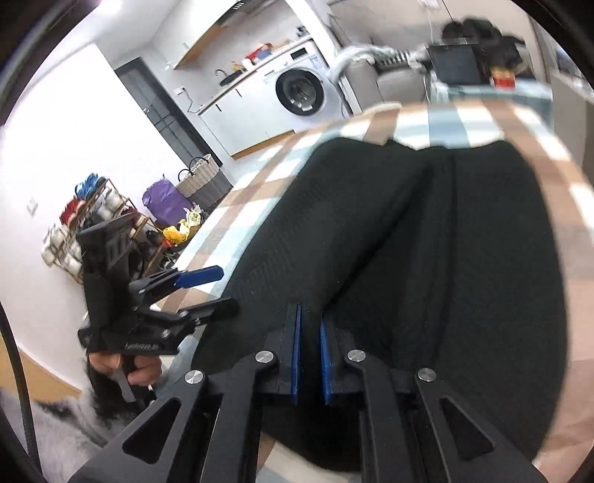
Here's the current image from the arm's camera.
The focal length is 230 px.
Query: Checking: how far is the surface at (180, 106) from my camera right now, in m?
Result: 2.055 m
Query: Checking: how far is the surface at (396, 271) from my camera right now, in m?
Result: 0.173 m
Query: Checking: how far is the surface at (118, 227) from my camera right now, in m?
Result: 0.151 m
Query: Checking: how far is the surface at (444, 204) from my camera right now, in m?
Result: 0.186 m
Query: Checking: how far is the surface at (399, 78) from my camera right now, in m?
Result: 1.148 m
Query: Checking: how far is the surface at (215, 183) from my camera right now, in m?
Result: 1.462 m
